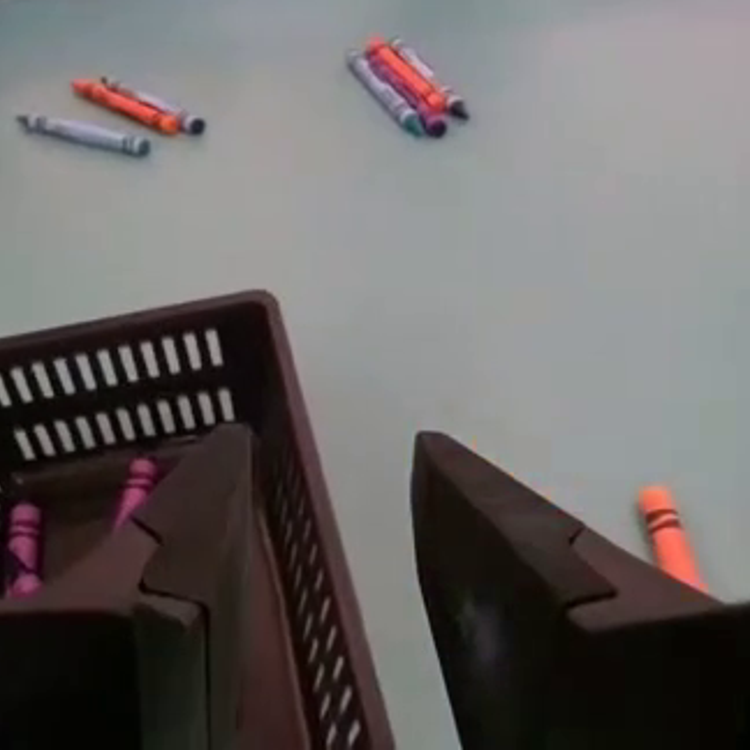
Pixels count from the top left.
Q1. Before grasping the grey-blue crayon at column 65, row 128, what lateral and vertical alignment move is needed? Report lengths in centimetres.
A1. 12.0 cm to the left; 1.8 cm up

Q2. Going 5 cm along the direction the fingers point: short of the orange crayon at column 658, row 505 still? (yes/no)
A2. yes

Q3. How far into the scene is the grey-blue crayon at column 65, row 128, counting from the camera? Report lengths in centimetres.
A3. approximately 40.1 cm

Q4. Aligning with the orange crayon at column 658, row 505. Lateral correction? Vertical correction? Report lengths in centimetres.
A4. 10.5 cm to the right; 7.0 cm down

